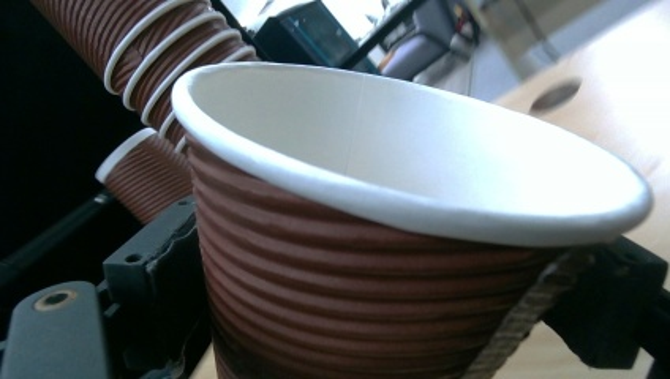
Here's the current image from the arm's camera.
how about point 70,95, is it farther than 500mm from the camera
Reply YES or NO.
YES

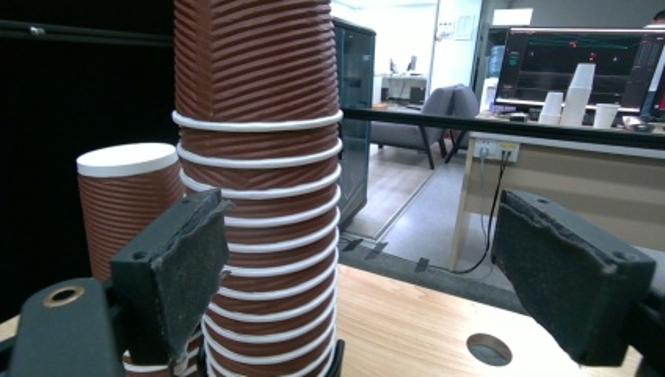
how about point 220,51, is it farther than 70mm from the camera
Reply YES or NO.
YES

